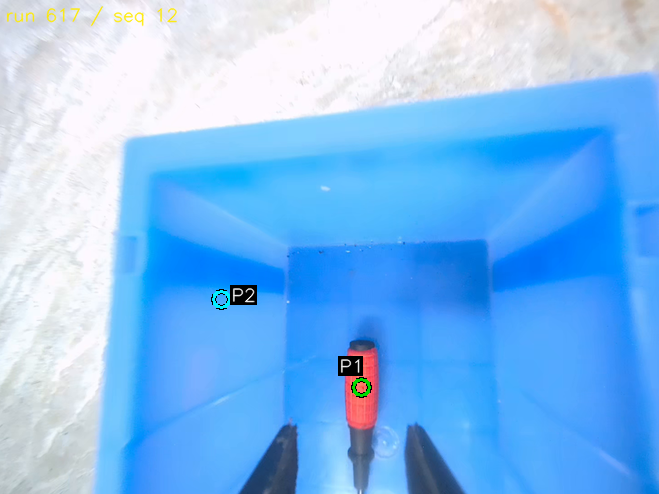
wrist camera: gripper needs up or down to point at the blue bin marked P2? up
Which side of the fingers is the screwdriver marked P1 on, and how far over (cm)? 0.6 centimetres to the right
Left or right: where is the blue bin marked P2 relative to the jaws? left
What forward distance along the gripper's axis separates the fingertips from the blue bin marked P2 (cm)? 5.3 centimetres
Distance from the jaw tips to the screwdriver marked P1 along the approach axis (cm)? 5.6 centimetres
